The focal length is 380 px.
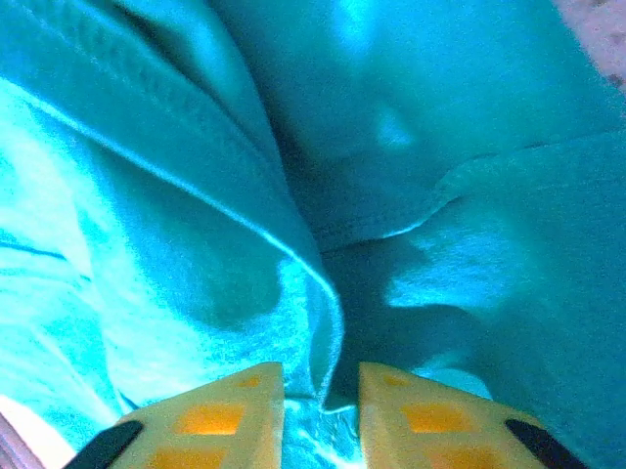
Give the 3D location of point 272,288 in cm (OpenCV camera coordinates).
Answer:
(-1.2, 1.4, 10.7)

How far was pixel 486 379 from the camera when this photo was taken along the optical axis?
0.309 ft

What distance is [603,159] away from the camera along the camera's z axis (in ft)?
0.24

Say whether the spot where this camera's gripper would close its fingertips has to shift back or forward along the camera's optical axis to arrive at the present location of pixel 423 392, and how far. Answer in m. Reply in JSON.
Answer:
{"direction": "back", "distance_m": 0.019}

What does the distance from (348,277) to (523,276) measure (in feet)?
0.13

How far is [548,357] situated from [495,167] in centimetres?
4.5

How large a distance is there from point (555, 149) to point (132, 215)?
103 millimetres

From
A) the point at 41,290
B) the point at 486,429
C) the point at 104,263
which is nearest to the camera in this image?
the point at 486,429

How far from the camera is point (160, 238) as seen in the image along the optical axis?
0.343 feet

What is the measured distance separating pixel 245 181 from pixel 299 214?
0.059 ft

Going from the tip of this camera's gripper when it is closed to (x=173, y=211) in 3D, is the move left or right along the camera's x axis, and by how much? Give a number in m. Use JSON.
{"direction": "left", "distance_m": 0.040}

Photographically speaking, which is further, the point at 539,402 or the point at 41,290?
the point at 41,290

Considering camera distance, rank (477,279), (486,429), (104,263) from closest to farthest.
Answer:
1. (486,429)
2. (477,279)
3. (104,263)

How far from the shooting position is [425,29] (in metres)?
0.08

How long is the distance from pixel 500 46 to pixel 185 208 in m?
0.08

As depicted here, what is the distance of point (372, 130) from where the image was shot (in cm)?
8.8

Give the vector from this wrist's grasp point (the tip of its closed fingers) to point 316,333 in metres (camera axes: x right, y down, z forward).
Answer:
(-0.001, -0.008, 0.014)

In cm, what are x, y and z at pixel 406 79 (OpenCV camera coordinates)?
(2.0, -3.4, 8.2)

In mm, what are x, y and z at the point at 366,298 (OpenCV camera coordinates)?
(13, 16, 100)

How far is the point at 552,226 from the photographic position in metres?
0.08

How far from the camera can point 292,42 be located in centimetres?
8.9

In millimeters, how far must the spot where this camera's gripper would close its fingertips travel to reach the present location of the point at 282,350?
22

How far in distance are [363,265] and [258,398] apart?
4.2 cm

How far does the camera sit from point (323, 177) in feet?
0.32

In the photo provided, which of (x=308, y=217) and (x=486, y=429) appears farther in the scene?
(x=308, y=217)

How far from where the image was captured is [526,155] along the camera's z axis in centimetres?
7.8

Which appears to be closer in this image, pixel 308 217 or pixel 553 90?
pixel 553 90
